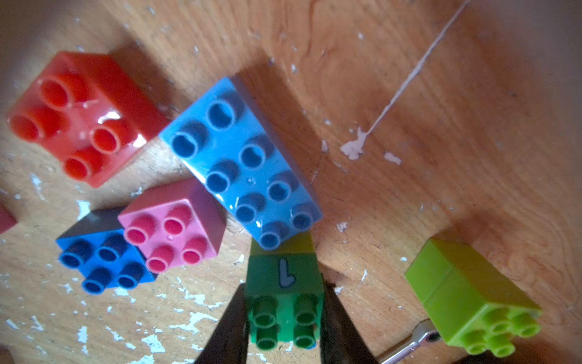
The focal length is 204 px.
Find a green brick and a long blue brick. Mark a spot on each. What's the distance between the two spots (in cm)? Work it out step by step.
Green brick: pixel (285, 274), depth ≈ 8.6 cm
Long blue brick: pixel (242, 163), depth ≈ 7.1 cm
Gap in the image plane ≈ 4.5 cm
Depth gap = 8.6 - 7.1 = 1.5 cm
Total distance = √(gap in the image plane² + depth gap²) = √(4.5² + 1.5²) = 4.7 cm
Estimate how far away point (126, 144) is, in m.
0.069
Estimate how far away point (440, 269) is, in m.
0.112
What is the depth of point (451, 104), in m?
0.089
